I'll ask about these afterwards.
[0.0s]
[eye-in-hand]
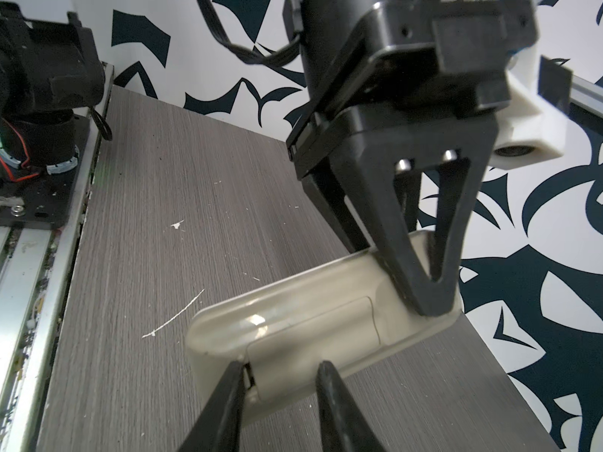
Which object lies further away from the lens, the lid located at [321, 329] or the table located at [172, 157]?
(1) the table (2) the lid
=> (1)
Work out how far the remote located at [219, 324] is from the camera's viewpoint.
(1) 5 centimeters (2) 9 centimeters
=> (2)
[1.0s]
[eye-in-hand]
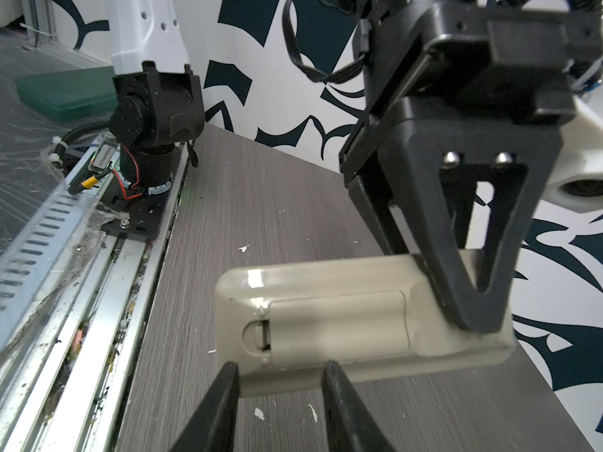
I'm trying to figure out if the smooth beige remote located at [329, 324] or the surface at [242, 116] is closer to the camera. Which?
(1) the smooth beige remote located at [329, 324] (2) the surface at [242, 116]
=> (1)
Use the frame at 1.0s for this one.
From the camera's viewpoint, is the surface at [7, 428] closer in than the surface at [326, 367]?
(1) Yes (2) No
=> (2)
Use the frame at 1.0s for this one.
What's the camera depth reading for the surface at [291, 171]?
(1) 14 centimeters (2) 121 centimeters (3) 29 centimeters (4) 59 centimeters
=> (4)
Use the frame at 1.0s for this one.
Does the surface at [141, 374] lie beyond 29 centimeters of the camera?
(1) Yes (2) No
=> (2)
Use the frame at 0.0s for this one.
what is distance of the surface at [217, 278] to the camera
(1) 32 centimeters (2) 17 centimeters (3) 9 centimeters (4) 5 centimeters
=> (1)
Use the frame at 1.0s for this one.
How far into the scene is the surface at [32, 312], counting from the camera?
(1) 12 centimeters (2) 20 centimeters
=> (2)
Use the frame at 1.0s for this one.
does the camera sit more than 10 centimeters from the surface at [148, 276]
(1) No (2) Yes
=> (2)
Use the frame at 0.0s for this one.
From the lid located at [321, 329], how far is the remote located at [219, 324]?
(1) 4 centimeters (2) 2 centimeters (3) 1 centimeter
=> (1)
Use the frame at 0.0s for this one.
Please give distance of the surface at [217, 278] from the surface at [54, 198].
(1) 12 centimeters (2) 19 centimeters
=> (2)
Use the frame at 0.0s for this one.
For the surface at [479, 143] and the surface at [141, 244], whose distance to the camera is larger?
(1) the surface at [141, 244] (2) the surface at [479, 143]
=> (1)
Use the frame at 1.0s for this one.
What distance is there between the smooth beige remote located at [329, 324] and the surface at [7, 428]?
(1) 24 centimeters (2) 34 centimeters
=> (1)
